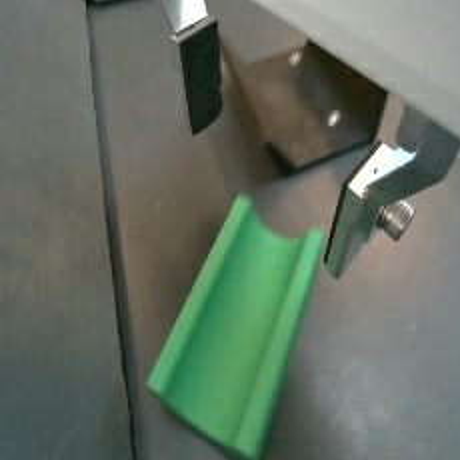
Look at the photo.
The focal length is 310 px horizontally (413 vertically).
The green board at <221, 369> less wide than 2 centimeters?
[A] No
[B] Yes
[A] No

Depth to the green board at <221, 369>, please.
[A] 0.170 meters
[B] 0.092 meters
[A] 0.170 meters

